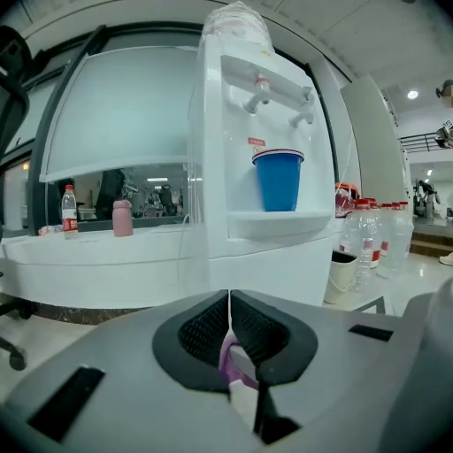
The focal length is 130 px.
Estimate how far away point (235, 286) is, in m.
0.180
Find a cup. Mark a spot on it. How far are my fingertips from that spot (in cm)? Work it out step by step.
Where the fingertips would meet: pixel (235, 287), depth ≈ 11.0 cm
Cup: pixel (278, 180), depth ≈ 15.8 cm
Ahead = object depth − fingertip depth = 15.8 − 11.0 = 4.8 cm
Right of the fingertips ≈ 5.7 cm
Down from the fingertips ≈ -11.2 cm
Distance = √(ahead² + right² + down²) = √(4.8² + 5.7² + (-11.2)²) = 13.5 cm
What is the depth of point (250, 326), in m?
0.075
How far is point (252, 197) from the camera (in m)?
0.206
